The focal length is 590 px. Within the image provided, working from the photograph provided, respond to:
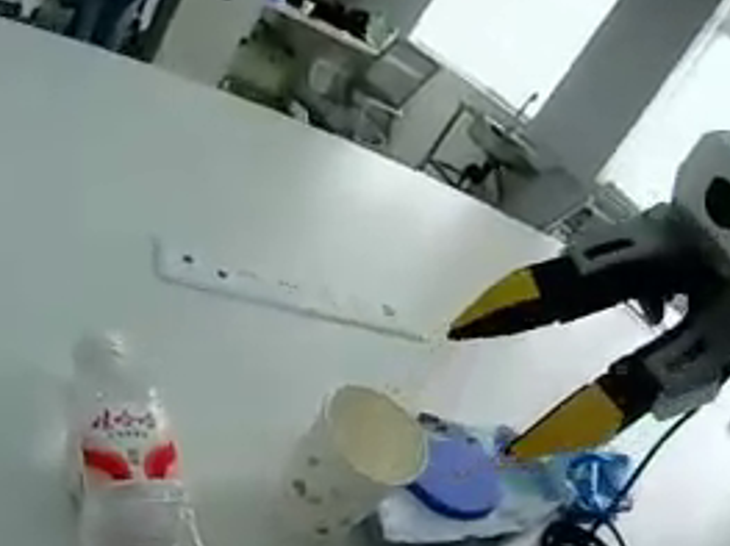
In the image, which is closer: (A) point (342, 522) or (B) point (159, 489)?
(B) point (159, 489)

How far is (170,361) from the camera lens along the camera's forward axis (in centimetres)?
38.1

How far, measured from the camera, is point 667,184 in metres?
2.596

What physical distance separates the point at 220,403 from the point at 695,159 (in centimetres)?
31.7

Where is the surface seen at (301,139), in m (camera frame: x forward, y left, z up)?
(0.984, 0.109, 0.230)

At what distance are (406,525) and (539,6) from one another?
3959 mm

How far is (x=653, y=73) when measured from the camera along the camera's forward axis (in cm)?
269.6

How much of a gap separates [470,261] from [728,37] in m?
2.585

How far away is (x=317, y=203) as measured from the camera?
771 mm

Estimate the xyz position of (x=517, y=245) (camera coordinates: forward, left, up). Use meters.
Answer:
(1.224, -0.326, 0.062)

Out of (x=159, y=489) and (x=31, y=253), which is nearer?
(x=159, y=489)

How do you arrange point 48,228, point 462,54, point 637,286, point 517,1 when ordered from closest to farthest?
point 637,286
point 48,228
point 517,1
point 462,54

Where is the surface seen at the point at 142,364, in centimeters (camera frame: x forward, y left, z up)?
(36.4, 14.7, -5.9)

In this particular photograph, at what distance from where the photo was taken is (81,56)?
2.546 feet

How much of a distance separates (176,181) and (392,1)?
4.960 meters

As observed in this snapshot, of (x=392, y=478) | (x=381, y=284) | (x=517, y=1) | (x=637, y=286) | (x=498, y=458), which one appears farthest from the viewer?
(x=517, y=1)

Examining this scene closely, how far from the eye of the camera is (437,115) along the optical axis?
342.0 cm

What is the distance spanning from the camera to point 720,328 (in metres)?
0.224

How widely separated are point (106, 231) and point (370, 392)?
27.3 cm

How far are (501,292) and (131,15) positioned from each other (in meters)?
2.737

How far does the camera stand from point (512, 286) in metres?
0.267

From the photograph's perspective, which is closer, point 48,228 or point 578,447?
point 578,447

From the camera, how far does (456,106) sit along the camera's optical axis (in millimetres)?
3349
